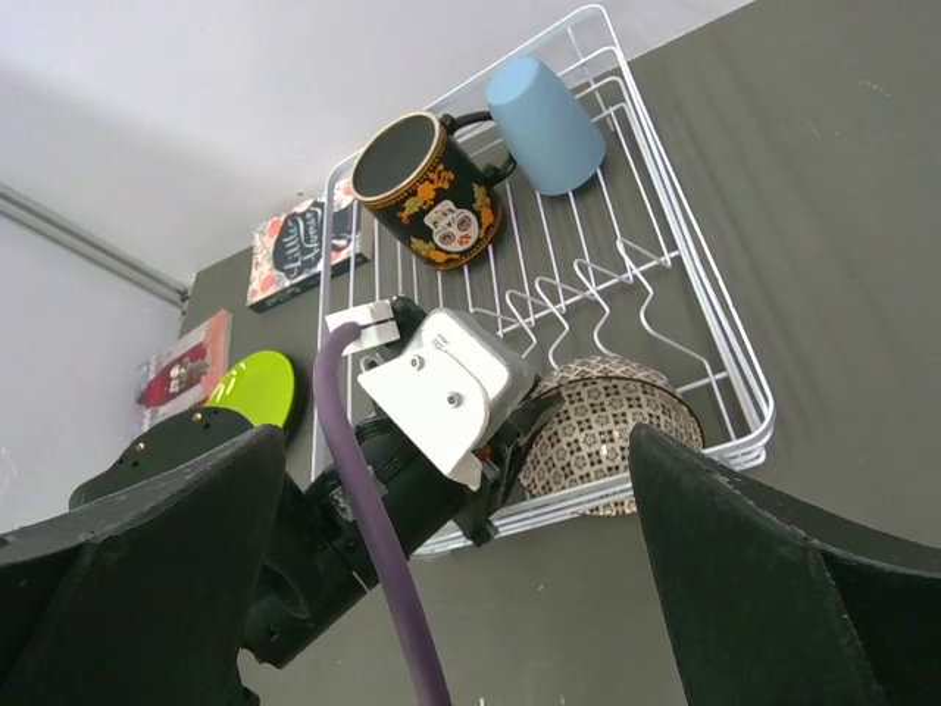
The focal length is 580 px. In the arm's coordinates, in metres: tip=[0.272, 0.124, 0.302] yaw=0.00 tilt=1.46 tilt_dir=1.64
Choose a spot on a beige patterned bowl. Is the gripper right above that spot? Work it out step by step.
Beige patterned bowl: pixel (580, 449)
Spot straight below the gripper: (709, 599)
Error right in the image ≈ -0.031 m
Error up in the image ≈ 0.066 m
Image right, in the arm's axes = (cos(yaw), sin(yaw)) = (cos(0.00), sin(0.00)) = (1.000, 0.000)
Image up, in the arm's axes = (-sin(yaw), cos(yaw)) = (0.000, 1.000)
Move = error right · image right + error up · image up = -0.031 · (1.000, 0.000) + 0.066 · (0.000, 1.000) = (-0.031, 0.066) m
Target = tip + move = (0.272, 0.124) + (-0.031, 0.066) = (0.241, 0.190) m
Length of the move = √((-0.031)² + 0.066²) = 0.073 m
Lined up (within 0.02 m)? 0.073 ≥ 0.02, so no
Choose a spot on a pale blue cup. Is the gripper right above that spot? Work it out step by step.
Pale blue cup: pixel (553, 138)
Spot straight below the gripper: (709, 599)
Error right in the image ≈ -0.029 m
Error up in the image ≈ 0.352 m
Image right, in the arm's axes = (cos(yaw), sin(yaw)) = (cos(0.00), sin(0.00)) = (1.000, 0.000)
Image up, in the arm's axes = (-sin(yaw), cos(yaw)) = (0.000, 1.000)
Move = error right · image right + error up · image up = -0.029 · (1.000, 0.000) + 0.352 · (0.000, 1.000) = (-0.029, 0.352) m
Target = tip + move = (0.272, 0.124) + (-0.029, 0.352) = (0.243, 0.476) m
Length of the move = √((-0.029)² + 0.352²) = 0.353 m
Lined up (within 0.02 m)? 0.353 ≥ 0.02, so no
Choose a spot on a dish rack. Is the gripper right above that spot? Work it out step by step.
Dish rack: pixel (603, 268)
Spot straight below the gripper: (709, 599)
Error right in the image ≈ -0.026 m
Error up in the image ≈ 0.264 m
Image right, in the arm's axes = (cos(yaw), sin(yaw)) = (cos(0.00), sin(0.00)) = (1.000, 0.000)
Image up, in the arm's axes = (-sin(yaw), cos(yaw)) = (0.000, 1.000)
Move = error right · image right + error up · image up = -0.026 · (1.000, 0.000) + 0.264 · (0.000, 1.000) = (-0.026, 0.264) m
Target = tip + move = (0.272, 0.124) + (-0.026, 0.264) = (0.246, 0.388) m
Length of the move = √((-0.026)² + 0.264²) = 0.265 m
Lined up (within 0.02 m)? 0.265 ≥ 0.02, so no
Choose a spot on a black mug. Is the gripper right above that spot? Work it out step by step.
Black mug: pixel (416, 180)
Spot straight below the gripper: (709, 599)
Error right in the image ≈ -0.137 m
Error up in the image ≈ 0.323 m
Image right, in the arm's axes = (cos(yaw), sin(yaw)) = (cos(0.00), sin(0.00)) = (1.000, 0.000)
Image up, in the arm's axes = (-sin(yaw), cos(yaw)) = (0.000, 1.000)
Move = error right · image right + error up · image up = -0.137 · (1.000, 0.000) + 0.323 · (0.000, 1.000) = (-0.137, 0.323) m
Target = tip + move = (0.272, 0.124) + (-0.137, 0.323) = (0.135, 0.447) m
Length of the move = √((-0.137)² + 0.323²) = 0.351 m
Lined up (within 0.02 m)? 0.351 ≥ 0.02, so no
